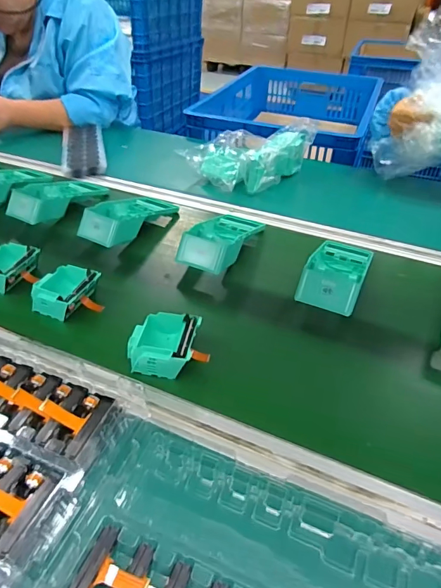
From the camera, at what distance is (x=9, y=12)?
1121 mm

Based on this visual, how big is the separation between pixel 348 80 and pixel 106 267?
1.438 metres

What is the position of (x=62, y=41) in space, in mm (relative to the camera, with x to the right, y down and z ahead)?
(-419, -669, 1103)

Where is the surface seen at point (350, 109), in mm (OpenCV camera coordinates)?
(524, -744, 1686)

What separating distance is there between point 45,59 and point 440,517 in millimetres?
1304

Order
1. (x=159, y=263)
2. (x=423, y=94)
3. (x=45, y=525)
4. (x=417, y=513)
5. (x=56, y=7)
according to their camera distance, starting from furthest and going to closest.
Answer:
(x=56, y=7), (x=423, y=94), (x=159, y=263), (x=417, y=513), (x=45, y=525)

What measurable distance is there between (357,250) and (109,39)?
94.9 centimetres

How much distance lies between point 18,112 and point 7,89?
0.398 feet

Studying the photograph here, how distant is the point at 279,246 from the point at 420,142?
365mm

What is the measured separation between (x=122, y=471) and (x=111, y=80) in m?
1.043

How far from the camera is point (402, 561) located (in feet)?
1.124

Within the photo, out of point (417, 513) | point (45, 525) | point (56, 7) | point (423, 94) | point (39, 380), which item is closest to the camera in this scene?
point (45, 525)

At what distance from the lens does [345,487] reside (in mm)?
391

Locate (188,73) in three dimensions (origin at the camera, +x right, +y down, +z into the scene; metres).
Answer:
(-0.183, -1.256, 2.381)

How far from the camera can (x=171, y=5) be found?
6.818 feet

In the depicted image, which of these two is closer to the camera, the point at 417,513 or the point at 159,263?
the point at 417,513

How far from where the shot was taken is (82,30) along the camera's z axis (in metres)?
1.105

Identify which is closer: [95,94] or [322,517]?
[322,517]

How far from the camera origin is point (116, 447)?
1.297 feet

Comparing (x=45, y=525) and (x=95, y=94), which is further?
(x=95, y=94)

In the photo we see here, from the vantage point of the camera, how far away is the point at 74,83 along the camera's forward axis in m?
1.129

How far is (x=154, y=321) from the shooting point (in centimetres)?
52.6

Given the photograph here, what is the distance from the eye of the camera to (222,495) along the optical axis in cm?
38.3
